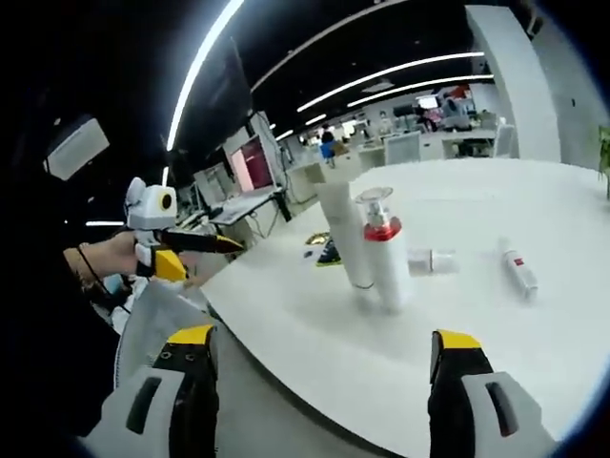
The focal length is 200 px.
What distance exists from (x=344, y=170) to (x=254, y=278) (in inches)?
105.14

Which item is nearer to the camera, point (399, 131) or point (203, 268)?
point (203, 268)

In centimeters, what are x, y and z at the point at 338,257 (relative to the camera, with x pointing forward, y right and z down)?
(43.5, 4.6, 4.0)

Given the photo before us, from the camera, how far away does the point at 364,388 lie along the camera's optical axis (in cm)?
17.4

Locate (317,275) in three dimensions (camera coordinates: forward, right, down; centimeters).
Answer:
(40.7, 0.0, 7.5)

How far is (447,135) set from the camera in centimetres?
192.9

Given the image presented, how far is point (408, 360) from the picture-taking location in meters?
0.185

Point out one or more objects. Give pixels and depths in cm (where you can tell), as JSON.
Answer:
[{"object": "pump bottle", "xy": [383, 250], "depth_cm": 21.3}, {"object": "small red-labelled tube", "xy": [519, 270]}, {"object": "small jar", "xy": [429, 260], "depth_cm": 28.6}, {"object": "grey chair", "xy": [143, 315]}]

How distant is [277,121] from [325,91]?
1.676 meters

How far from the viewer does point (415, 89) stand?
4048 millimetres

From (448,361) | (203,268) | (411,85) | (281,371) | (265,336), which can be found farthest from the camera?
(411,85)

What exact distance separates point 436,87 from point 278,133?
488.2 cm

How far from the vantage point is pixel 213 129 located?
732 millimetres

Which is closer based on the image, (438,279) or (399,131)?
(438,279)

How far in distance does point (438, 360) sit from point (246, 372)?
0.965 ft

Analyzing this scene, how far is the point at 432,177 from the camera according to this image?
0.691 metres

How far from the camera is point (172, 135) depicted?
2.784 m

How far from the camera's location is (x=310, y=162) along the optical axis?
136.49 inches
